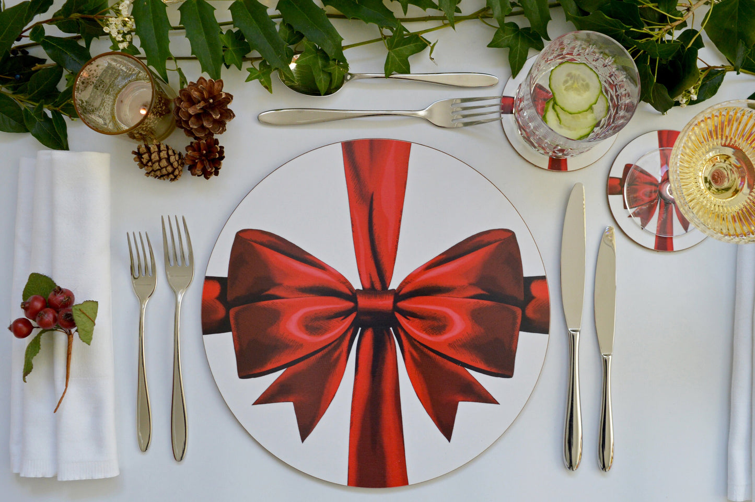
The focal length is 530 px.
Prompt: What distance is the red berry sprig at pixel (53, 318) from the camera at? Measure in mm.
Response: Approximately 406 mm.

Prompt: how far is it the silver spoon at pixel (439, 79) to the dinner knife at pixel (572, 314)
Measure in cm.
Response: roughly 22.8 cm

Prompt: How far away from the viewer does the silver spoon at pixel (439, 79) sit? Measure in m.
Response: About 0.448 m.

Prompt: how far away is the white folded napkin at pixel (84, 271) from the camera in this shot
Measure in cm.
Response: Its depth is about 43.5 cm.

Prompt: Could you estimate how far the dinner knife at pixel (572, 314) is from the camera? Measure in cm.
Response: 44.0 cm from the camera.

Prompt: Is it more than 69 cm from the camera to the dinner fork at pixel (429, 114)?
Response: no

